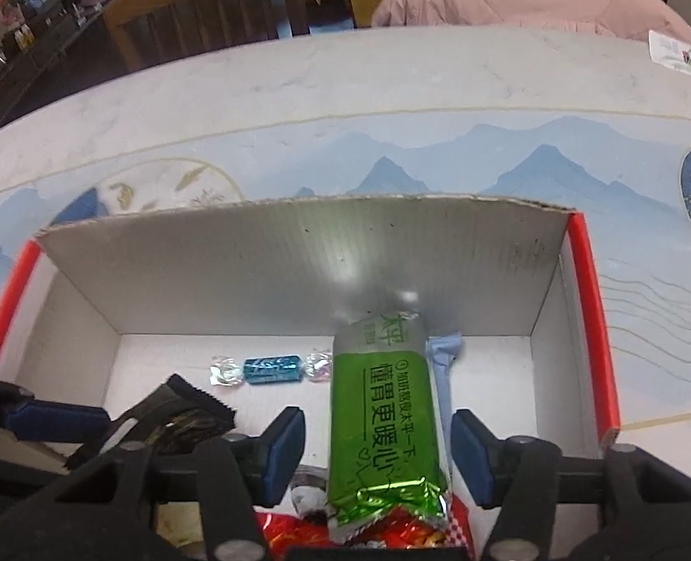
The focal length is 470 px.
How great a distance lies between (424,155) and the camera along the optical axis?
14.05 inches

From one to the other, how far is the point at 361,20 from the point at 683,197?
1722 mm

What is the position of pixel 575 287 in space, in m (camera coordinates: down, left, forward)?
(0.002, -0.088, 0.163)

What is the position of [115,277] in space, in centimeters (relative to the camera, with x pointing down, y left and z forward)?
(-0.3, 13.2, 24.4)

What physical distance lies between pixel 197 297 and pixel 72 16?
3485 millimetres

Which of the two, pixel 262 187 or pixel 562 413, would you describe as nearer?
pixel 562 413

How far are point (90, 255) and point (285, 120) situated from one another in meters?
0.240

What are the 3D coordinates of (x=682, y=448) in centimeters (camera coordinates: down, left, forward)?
(9.3, -18.9, 20.0)

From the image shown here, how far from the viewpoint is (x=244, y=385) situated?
0.266 m

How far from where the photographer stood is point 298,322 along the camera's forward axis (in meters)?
0.265

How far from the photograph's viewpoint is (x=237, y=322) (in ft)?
0.890

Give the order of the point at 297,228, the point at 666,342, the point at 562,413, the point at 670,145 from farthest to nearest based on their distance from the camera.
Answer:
the point at 670,145 > the point at 666,342 > the point at 297,228 > the point at 562,413

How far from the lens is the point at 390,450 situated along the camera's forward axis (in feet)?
0.577

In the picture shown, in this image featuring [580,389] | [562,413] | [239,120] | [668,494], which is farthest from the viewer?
[239,120]

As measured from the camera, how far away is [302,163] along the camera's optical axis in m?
0.372

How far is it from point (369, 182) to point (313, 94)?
0.146m

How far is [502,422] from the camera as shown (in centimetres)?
22.9

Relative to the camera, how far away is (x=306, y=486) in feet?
0.607

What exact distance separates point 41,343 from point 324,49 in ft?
1.377

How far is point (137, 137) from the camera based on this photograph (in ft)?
1.461

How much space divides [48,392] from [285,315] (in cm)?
14.7

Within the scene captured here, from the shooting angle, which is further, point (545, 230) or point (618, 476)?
point (545, 230)
